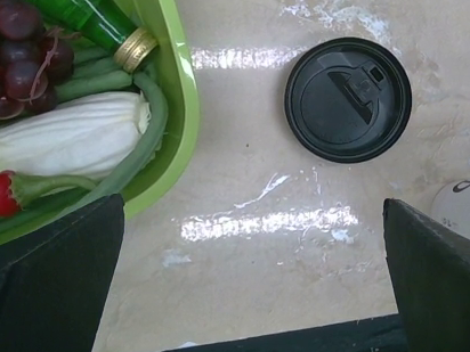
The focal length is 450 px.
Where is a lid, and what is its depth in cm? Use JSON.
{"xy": [349, 89], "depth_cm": 33.6}
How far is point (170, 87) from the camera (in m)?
0.27
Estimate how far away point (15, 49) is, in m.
0.22
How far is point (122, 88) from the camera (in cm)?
28.8
